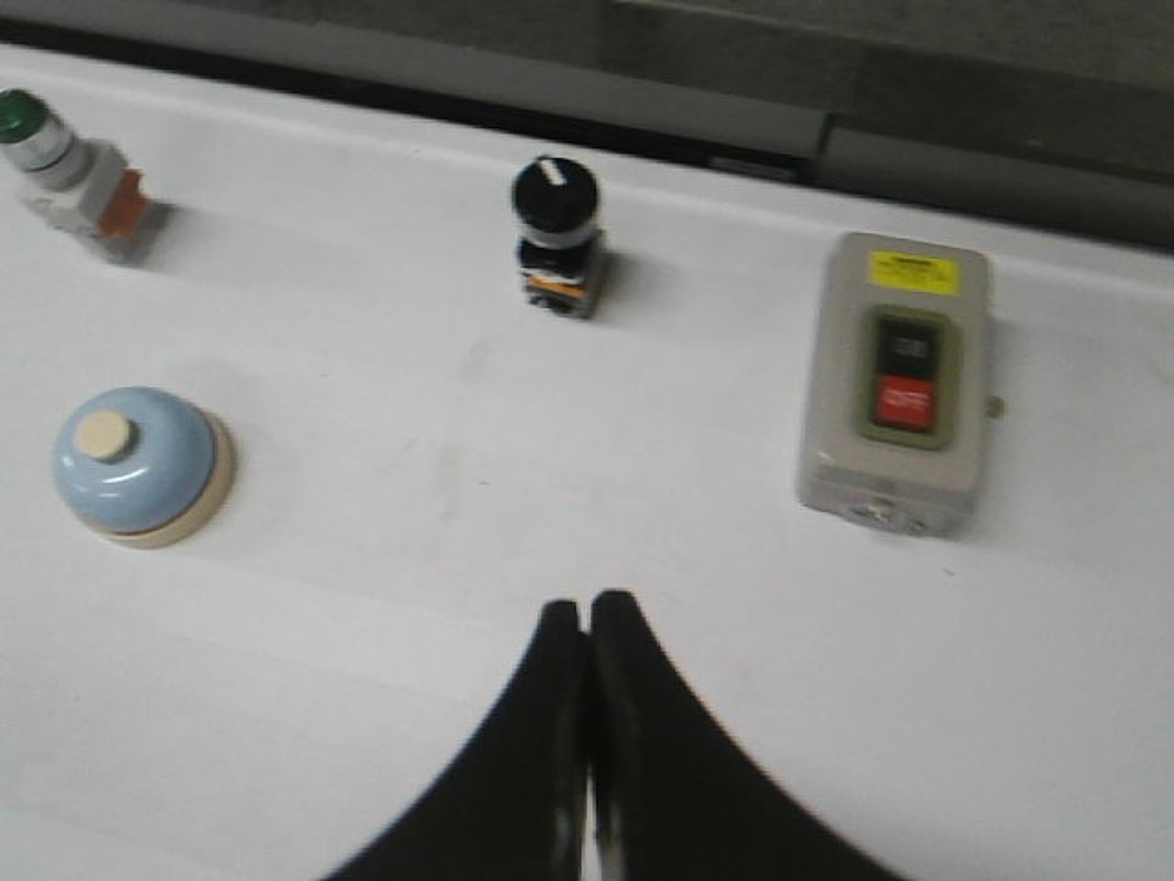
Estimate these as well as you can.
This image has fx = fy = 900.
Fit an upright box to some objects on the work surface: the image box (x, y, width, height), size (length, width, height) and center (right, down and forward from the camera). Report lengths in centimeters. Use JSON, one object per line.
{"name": "gray switch box", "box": [798, 233, 191, 301], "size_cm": [10.1, 6.0, 5.3], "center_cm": [11.4, -2.0, 35.0]}
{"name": "blue round button", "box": [53, 387, 163, 147], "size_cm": [5.4, 4.9, 4.3], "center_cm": [-17.0, 1.0, 35.0]}

